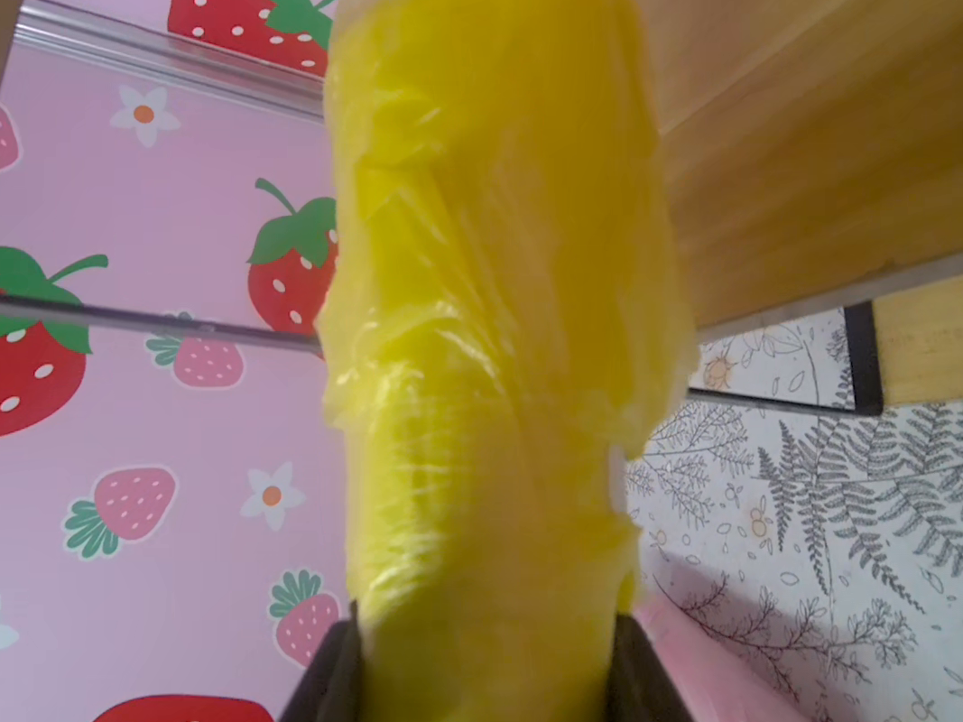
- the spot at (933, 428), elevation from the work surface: 0.000 m
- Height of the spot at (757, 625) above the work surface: 0.000 m
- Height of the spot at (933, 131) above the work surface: 0.174 m
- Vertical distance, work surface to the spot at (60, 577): 0.378 m
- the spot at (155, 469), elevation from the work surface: 0.316 m
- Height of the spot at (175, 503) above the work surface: 0.294 m
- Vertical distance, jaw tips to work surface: 0.233 m
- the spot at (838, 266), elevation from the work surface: 0.174 m
